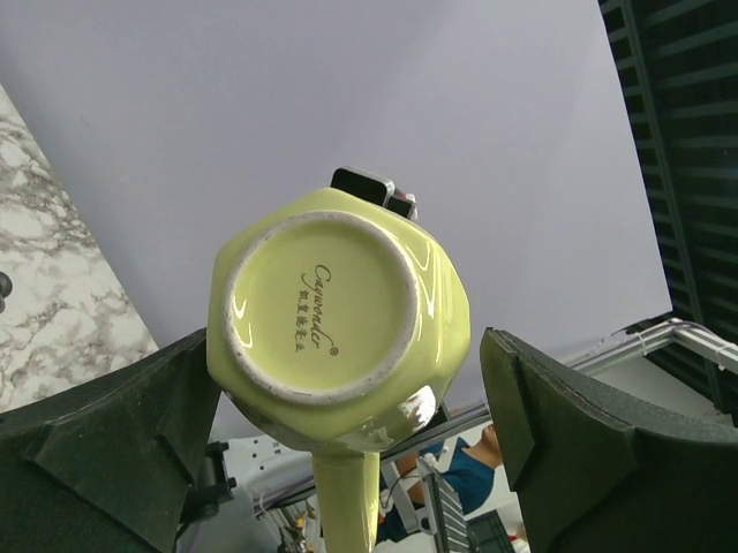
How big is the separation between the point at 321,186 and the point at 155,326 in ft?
1.331

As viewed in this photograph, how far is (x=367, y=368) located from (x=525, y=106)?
2.603 feet

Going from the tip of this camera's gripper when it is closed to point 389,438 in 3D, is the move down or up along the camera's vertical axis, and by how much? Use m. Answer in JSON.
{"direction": "down", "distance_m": 0.024}

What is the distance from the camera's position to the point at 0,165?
24.84 inches

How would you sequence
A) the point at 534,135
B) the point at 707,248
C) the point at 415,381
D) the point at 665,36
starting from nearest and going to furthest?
the point at 415,381
the point at 534,135
the point at 665,36
the point at 707,248

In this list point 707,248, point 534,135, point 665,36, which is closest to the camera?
point 534,135

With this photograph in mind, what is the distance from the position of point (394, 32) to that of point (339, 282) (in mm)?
766

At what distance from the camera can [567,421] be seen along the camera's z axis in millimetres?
84

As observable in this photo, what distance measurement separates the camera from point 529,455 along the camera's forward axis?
0.104 m

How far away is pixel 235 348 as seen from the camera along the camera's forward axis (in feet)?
0.337

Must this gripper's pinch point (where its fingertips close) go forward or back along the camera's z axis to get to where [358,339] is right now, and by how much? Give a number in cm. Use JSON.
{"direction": "back", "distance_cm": 4.5}

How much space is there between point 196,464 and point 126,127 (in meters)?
0.811

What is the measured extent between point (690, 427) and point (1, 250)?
72.8 centimetres

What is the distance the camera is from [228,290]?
10.6 centimetres

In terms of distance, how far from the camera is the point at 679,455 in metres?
0.053

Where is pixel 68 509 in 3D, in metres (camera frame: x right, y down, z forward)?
(-0.049, 0.036, 0.071)

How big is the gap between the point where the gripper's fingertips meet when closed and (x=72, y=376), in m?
0.608

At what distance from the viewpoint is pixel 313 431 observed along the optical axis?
0.103m

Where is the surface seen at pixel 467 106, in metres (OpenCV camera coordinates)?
(0.163, -0.303, 0.777)

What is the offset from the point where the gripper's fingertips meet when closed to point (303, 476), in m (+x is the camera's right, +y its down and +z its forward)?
(-0.131, 0.369, 0.748)

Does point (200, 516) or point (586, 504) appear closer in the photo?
point (586, 504)

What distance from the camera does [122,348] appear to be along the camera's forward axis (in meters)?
0.725

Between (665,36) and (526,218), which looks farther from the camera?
(665,36)

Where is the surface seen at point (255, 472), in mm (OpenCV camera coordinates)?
(-150, 243, 573)

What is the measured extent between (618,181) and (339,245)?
33.65 inches

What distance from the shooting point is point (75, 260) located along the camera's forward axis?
27.53 inches

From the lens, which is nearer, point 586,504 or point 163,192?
point 586,504
